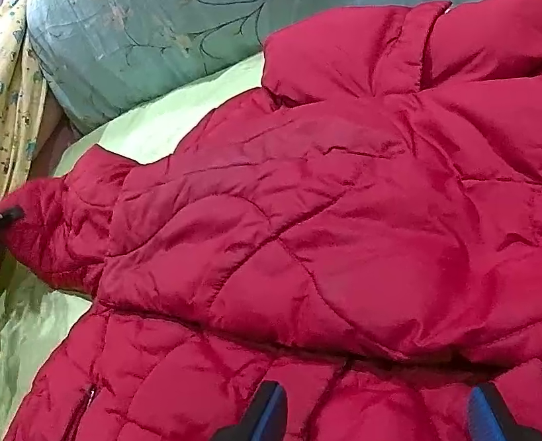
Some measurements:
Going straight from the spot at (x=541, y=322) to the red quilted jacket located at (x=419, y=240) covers 6.7cm.
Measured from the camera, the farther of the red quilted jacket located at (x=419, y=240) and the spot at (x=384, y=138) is the spot at (x=384, y=138).
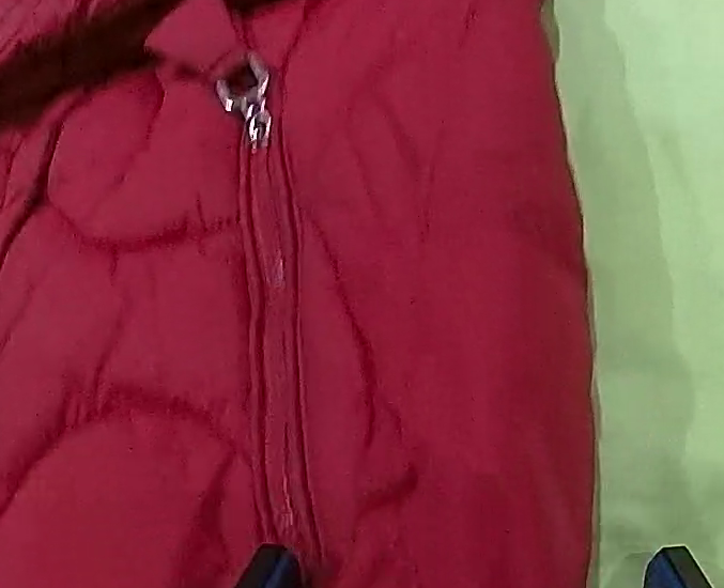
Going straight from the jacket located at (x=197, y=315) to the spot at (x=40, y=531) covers 7.5cm.
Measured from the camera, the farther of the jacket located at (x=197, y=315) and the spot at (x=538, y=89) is the jacket located at (x=197, y=315).
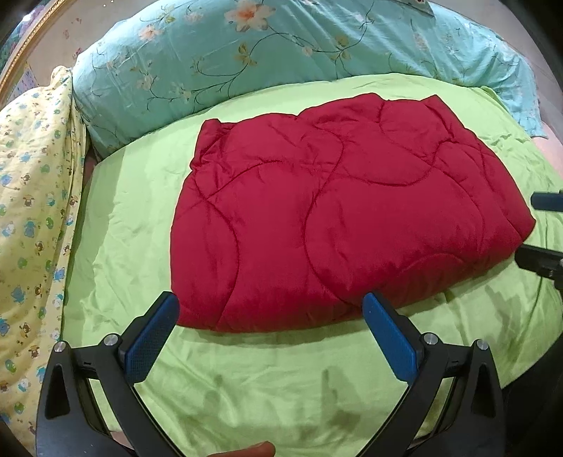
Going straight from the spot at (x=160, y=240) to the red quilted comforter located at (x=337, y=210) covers 28.4cm.
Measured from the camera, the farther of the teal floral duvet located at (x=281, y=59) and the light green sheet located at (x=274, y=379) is the teal floral duvet.
